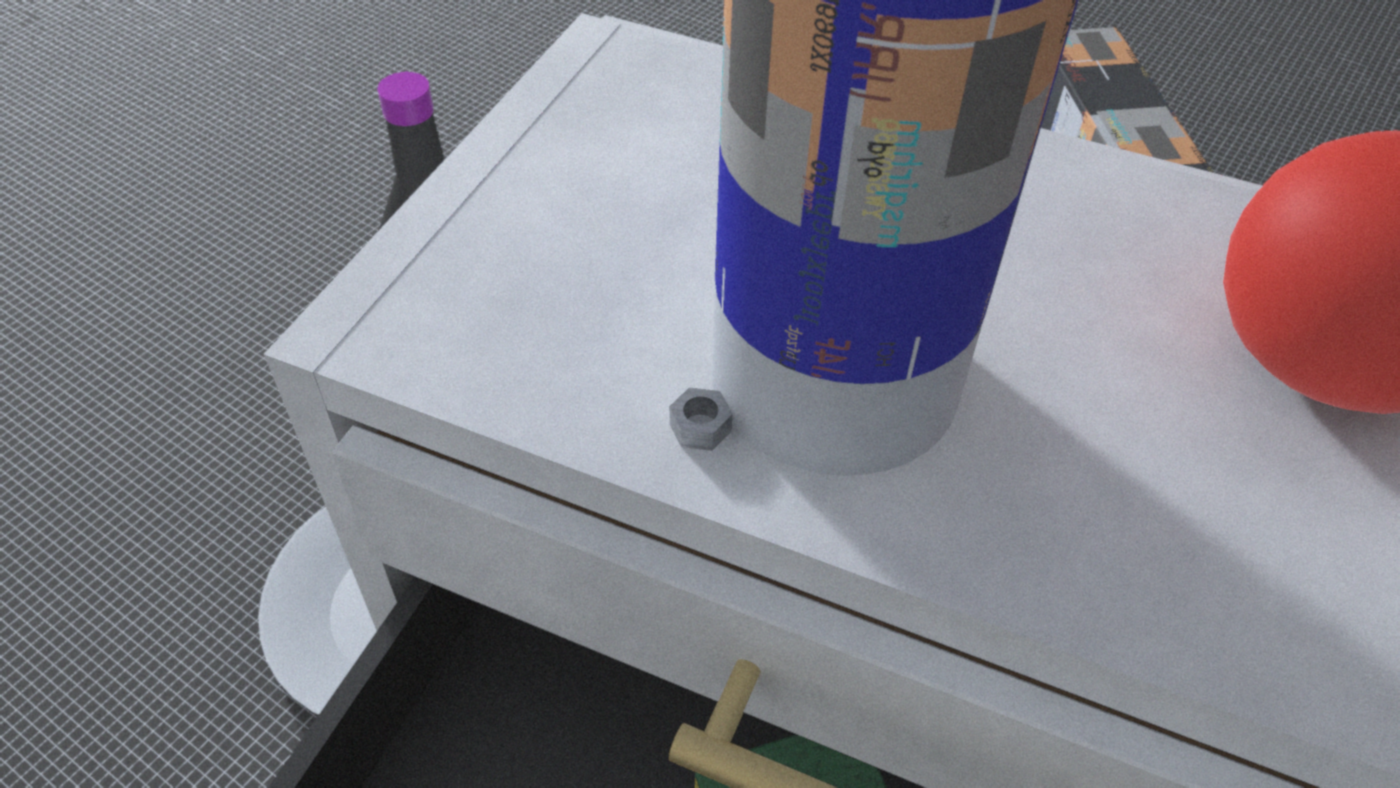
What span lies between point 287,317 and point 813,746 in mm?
703

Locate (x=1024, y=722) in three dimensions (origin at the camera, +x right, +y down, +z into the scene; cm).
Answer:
(8.5, 8.6, 30.1)

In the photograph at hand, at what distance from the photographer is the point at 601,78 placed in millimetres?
450

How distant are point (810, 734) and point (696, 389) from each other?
4.56 inches

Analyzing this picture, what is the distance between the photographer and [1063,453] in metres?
0.333

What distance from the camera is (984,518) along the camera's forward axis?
0.317 m

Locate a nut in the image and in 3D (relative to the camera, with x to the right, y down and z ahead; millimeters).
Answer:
(700,406), at (0, 4, 337)

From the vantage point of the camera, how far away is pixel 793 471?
327mm

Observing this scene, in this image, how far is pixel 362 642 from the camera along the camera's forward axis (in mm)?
766

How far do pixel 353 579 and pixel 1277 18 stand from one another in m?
1.163

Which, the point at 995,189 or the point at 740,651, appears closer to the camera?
the point at 995,189

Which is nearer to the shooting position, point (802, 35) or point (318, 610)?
point (802, 35)

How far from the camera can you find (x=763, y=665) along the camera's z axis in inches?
13.30

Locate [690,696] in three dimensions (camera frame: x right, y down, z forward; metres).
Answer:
(-0.004, 0.121, 0.458)

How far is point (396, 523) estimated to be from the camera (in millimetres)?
372

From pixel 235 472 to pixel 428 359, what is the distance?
1.893 ft

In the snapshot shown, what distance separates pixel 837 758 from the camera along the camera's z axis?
40.9 cm

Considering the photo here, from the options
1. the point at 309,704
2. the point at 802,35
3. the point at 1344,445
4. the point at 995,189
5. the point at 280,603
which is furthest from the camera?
the point at 280,603
